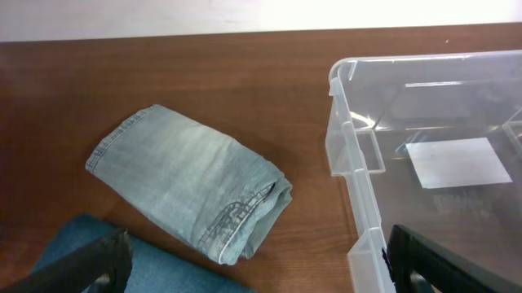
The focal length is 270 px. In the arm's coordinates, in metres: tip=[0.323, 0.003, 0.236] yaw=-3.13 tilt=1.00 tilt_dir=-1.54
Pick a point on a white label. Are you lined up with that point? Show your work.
White label: pixel (457, 161)
Spot straight below the gripper: (266, 285)
Offset right in the picture ≈ 0.274 m
Offset up in the picture ≈ 0.159 m
Picture right, in the arm's axes = (cos(yaw), sin(yaw)) = (cos(-3.13), sin(-3.13)) = (-1.000, -0.012)
Picture up, in the arm's axes = (-sin(yaw), cos(yaw)) = (0.012, -1.000)
Move = offset right × picture right + offset up × picture up = 0.274 × (-1.000, -0.012) + 0.159 × (0.012, -1.000) = (-0.272, -0.162) m
New position = tip + move = (0.323, 0.003) + (-0.272, -0.162) = (0.051, -0.159) m
Distance to move = √((-0.272)² + (-0.162)²) = 0.317 m
Lined up (within 0.02 m)? 0.317 ≥ 0.02, so no
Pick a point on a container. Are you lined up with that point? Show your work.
Container: pixel (357, 176)
Spot straight below the gripper: (266, 285)
Offset right in the picture ≈ 0.081 m
Offset up in the picture ≈ 0.078 m
Picture right, in the arm's axes = (cos(yaw), sin(yaw)) = (cos(-3.13), sin(-3.13)) = (-1.000, -0.012)
Picture up, in the arm's axes = (-sin(yaw), cos(yaw)) = (0.012, -1.000)
Move = offset right × picture right + offset up × picture up = 0.081 × (-1.000, -0.012) + 0.078 × (0.012, -1.000) = (-0.080, -0.079) m
New position = tip + move = (0.323, 0.003) + (-0.080, -0.079) = (0.243, -0.076) m
Distance to move = √((-0.080)² + (-0.079)²) = 0.112 m
Lined up (within 0.02 m)? 0.112 ≥ 0.02, so no
